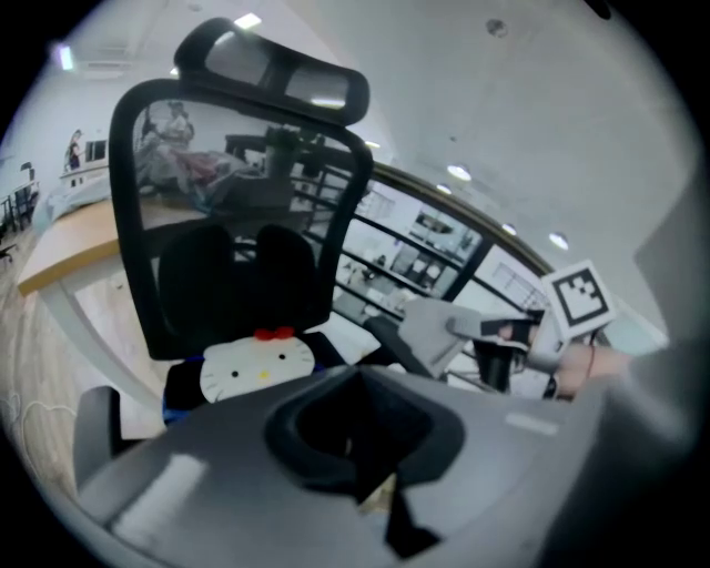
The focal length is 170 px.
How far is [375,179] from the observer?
0.59 metres

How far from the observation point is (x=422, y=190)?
0.54 meters

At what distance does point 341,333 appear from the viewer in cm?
101.6

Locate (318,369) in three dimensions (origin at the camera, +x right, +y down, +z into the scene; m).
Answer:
(-0.100, 0.224, 0.406)

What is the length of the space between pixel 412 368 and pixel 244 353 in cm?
36.1

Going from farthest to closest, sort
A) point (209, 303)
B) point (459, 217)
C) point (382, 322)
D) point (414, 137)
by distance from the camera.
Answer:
point (414, 137) → point (459, 217) → point (382, 322) → point (209, 303)

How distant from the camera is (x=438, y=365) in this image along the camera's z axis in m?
0.20

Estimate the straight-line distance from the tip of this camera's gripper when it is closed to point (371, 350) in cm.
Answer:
84.4

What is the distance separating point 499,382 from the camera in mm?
148

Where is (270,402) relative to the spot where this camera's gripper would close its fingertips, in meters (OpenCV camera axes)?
(-0.042, -0.007, -0.057)

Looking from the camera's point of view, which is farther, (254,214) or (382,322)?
(382,322)

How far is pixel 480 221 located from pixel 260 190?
67.5 centimetres

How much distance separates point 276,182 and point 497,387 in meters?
0.46

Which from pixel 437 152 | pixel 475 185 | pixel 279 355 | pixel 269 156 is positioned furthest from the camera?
pixel 475 185

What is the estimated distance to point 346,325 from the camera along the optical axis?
3.323ft

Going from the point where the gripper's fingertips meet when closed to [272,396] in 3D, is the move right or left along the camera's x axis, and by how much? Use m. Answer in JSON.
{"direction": "left", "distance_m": 0.044}

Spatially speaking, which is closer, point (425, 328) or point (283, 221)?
point (425, 328)

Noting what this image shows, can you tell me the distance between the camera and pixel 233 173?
0.680 ft

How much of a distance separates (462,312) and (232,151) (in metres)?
0.43

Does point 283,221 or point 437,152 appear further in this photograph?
point 437,152

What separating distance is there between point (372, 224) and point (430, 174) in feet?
16.19

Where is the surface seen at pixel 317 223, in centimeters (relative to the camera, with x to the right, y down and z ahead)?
(-8.6, -13.6, 34.8)

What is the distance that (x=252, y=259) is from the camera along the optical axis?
287mm

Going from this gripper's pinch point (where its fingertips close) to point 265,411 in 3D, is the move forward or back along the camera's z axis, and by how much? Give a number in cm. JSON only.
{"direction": "back", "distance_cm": 6.4}

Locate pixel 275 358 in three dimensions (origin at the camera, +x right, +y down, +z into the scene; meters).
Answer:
(-0.171, 0.155, 0.313)

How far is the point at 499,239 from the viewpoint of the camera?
50.3cm

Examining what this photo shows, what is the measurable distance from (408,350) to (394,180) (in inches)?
22.84
